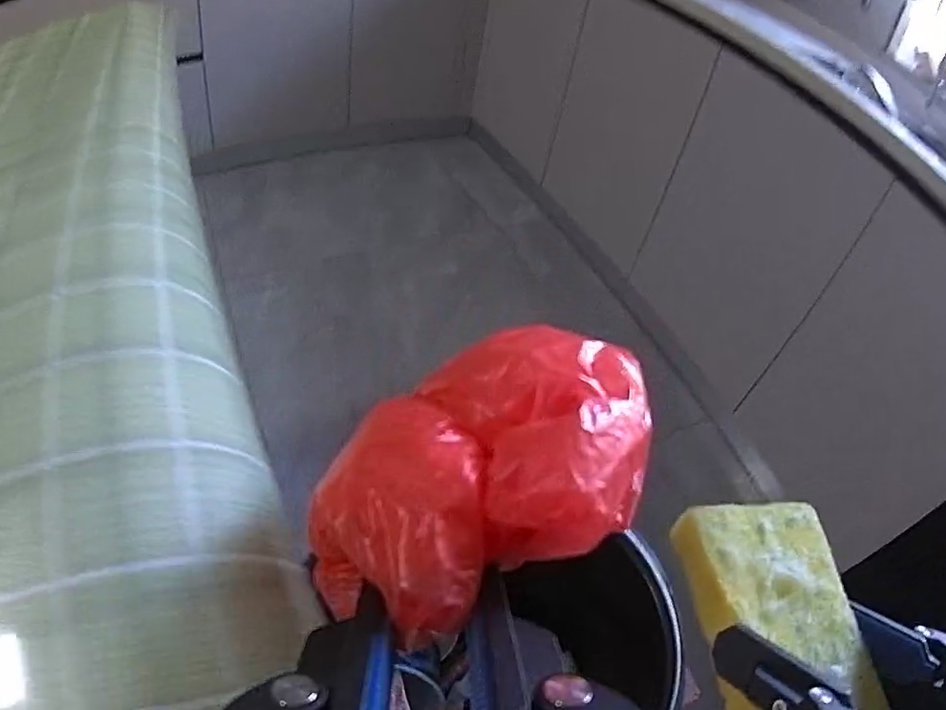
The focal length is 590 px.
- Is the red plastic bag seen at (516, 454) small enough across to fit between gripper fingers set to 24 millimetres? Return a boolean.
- false
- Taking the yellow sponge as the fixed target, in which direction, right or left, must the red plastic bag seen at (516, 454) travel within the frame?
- right
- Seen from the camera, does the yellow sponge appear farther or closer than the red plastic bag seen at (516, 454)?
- farther
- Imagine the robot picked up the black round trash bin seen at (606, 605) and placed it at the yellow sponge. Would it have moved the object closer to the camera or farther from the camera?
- closer
